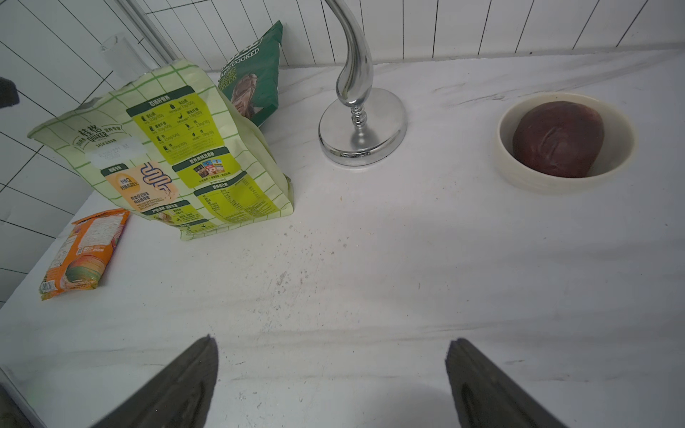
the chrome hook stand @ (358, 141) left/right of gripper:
right
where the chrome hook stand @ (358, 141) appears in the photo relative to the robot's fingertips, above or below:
above
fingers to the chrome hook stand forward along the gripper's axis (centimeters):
32.9
